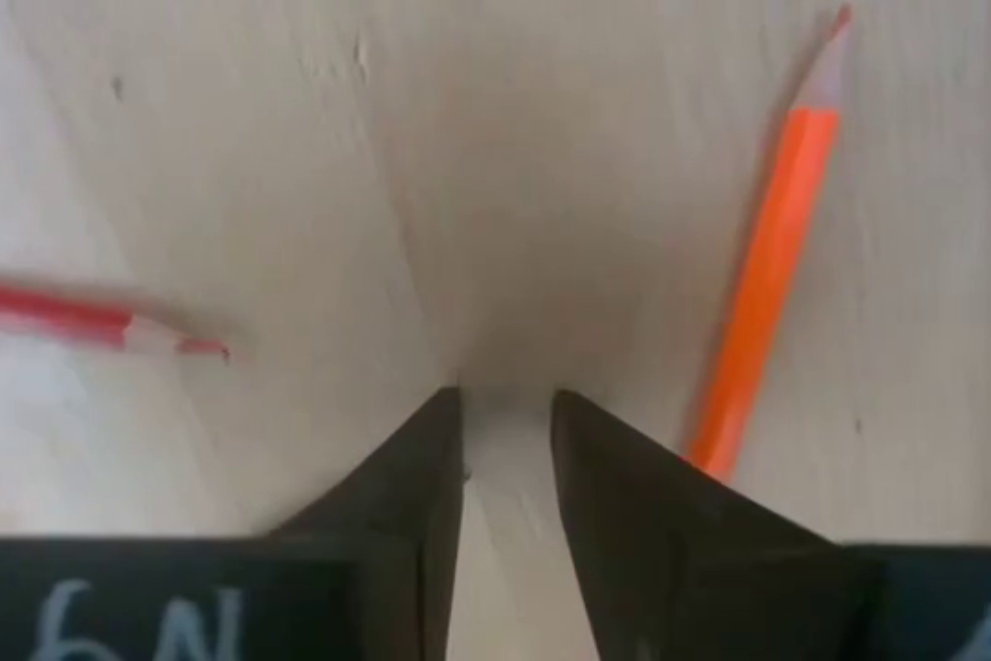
gripper centering move for the red pencil at (35, 305) (millimetres) = left 83 / up 24
fingertip move to the orange pencil at (766, 276) (millimetres) = right 40 / up 30 / back 3
the red pencil at (35, 305) distance from lens (millimetres) = 102
